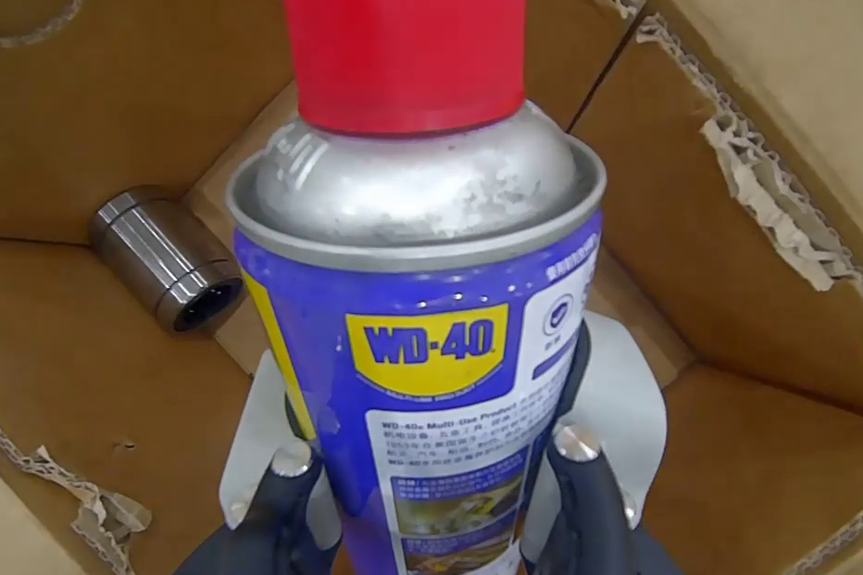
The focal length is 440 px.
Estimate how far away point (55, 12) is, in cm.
14.4
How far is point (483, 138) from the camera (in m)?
0.06
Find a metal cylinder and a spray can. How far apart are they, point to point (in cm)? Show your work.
Metal cylinder: at (163, 260), depth ≈ 23.0 cm
Spray can: at (422, 321), depth ≈ 6.0 cm
Difference in the image plane ≈ 14.9 cm
Depth difference = 23.0 − 6.0 = 17.0 cm
Straight-line distance = √(difference in the image plane² + depth difference²) = √(14.9² + 17.0²) = 22.6 cm
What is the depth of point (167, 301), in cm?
23.1
